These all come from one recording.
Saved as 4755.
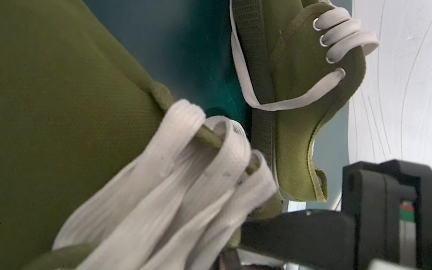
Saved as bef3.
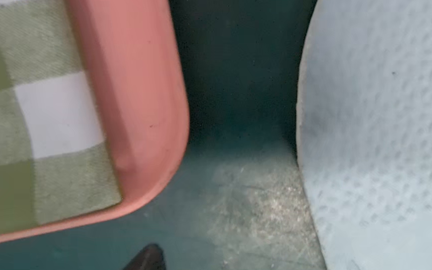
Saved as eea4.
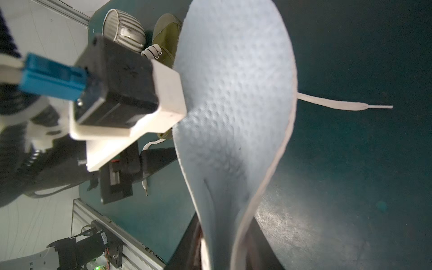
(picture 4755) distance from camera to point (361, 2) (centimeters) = 54.1
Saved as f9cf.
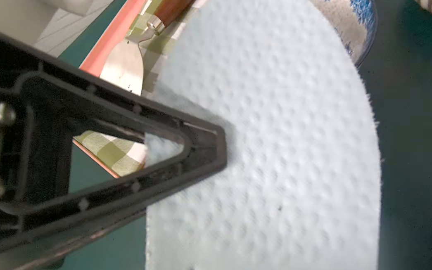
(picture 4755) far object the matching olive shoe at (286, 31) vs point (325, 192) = point (325, 192)
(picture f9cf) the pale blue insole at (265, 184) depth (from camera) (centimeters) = 9.2
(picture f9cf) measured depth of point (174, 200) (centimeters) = 9.5
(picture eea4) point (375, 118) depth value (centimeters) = 18.2
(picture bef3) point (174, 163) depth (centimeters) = 13.2
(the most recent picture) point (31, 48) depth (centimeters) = 8.6
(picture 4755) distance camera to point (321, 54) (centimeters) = 19.4
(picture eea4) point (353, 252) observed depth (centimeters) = 18.4
